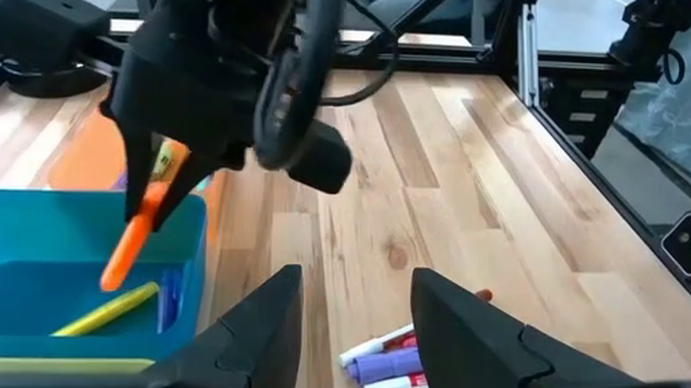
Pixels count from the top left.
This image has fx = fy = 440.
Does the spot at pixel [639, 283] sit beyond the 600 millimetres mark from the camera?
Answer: No
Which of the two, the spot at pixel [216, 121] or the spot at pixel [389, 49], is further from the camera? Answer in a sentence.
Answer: The spot at pixel [389, 49] is farther.
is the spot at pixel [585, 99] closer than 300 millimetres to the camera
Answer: No
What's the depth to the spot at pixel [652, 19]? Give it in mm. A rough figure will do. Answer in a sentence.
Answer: It's 715 millimetres away.
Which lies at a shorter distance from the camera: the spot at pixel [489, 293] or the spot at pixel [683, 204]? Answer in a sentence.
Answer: The spot at pixel [489, 293] is the nearer one.
